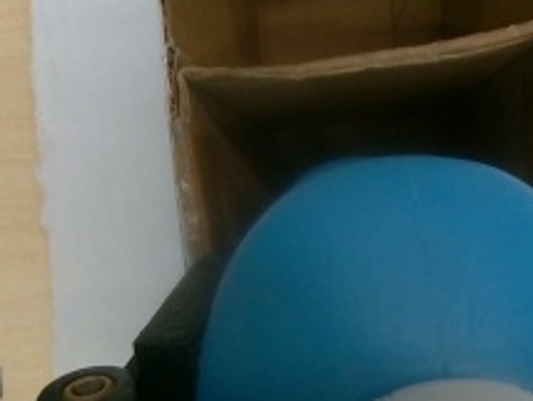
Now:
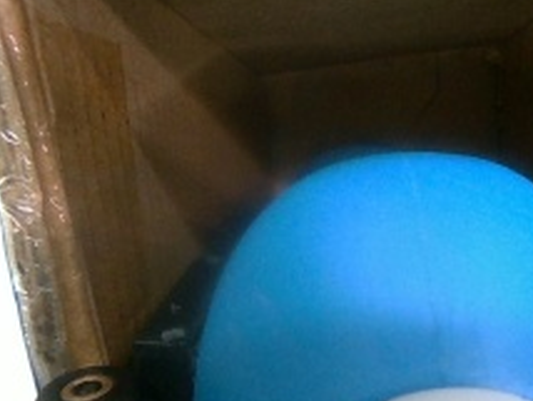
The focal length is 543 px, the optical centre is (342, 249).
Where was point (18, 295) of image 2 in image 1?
[182, 258]
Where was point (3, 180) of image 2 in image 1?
[181, 204]
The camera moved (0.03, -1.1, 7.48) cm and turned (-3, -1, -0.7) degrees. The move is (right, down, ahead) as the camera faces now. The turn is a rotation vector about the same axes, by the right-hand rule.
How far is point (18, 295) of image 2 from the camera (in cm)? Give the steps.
Match in image 1: (182, 258)
Lens distortion: small
Corrected for the turn = (182, 258) rotated by (3, 1, 0.7) degrees = (192, 228)
Disparity in x = 192 − 18 = 174 px
Pixels from centre = 192 − 342 = -150 px
Depth = (focal length × move right − pixels from centre × move ahead) ÷ disparity = (543 × 0.03 − (-150) × 7.48) ÷ 174 = (16.29 − (-1122)) ÷ 174 = 1138.29 ÷ 174 = 6.5 cm
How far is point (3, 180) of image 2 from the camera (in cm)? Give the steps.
Match in image 1: (181, 204)
Lens distortion: small
Corrected for the turn = (181, 204) rotated by (3, 1, 0.7) degrees = (191, 174)
Disparity in x = 191 − 3 = 188 px
Pixels from centre = 191 − 342 = -151 px
Depth = (focal length × move right − pixels from centre × move ahead) ÷ disparity = (543 × 0.03 − (-151) × 7.48) ÷ 188 = (16.29 − (-1129.48)) ÷ 188 = 1145.77 ÷ 188 = 6.1 cm
